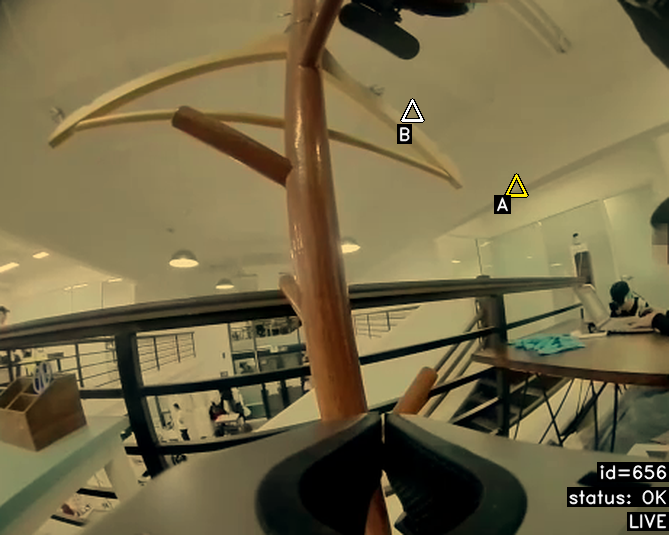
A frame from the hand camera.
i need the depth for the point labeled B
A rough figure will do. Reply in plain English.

As far as I can tell, the point labeled B is 8 ft from the camera.

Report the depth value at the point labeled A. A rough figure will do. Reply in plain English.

As far as I can tell, the point labeled A is 6 ft from the camera.

